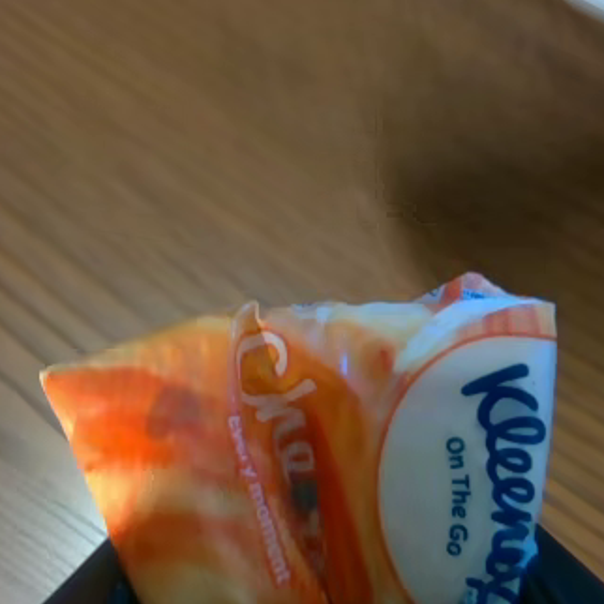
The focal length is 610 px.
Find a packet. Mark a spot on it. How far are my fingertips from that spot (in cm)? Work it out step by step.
Where the fingertips would meet: at (310, 547), depth ≈ 9.5 cm
Packet: at (310, 439), depth ≈ 6.9 cm
Forward = object depth - fingertip depth = 6.9 - 9.5 = -2.6 cm
Right of the fingertips ≈ 0.0 cm
Down from the fingertips ≈ -2.2 cm
Total distance = √(forward² + right² + down²) = √((-2.6)² + 0.0² + (-2.2)²) = 3.4 cm
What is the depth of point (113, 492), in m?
0.069
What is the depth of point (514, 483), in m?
0.065
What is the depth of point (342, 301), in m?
0.174
